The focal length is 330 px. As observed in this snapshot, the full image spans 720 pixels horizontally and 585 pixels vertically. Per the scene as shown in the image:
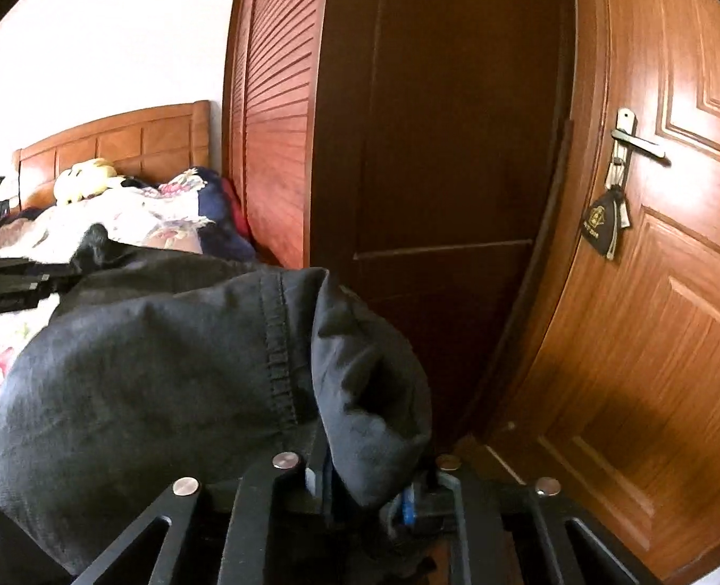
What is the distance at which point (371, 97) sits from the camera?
38.6 cm

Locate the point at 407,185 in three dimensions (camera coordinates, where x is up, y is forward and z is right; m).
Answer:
(0.166, 0.485, 0.072)

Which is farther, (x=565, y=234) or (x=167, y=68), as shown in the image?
(x=167, y=68)

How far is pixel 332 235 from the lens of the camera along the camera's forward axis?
1.536 feet

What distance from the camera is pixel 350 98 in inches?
14.77

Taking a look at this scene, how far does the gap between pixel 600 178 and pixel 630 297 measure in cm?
26.6

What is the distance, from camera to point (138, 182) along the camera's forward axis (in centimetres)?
135.5

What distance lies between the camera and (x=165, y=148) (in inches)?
62.20

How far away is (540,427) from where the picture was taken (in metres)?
0.78

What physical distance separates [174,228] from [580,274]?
107.1 cm

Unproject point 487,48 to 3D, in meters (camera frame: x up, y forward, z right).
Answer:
(0.423, 0.412, 0.213)

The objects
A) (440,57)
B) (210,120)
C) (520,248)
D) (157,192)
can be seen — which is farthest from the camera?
(210,120)

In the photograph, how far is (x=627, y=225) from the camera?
0.51 m

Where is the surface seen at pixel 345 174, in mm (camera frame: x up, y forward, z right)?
(163, 430, -20)

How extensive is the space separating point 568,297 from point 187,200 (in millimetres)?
1454

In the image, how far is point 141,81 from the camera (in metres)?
1.35

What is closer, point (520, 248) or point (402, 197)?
point (402, 197)

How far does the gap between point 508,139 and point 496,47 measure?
18.6 cm

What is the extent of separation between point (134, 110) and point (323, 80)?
1.88 m

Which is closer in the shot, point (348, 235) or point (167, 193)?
point (348, 235)

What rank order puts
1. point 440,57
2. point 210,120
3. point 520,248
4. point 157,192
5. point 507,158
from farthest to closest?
point 210,120 > point 157,192 > point 520,248 > point 507,158 > point 440,57

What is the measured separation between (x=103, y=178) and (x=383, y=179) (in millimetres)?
1670

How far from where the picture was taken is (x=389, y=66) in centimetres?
37.1
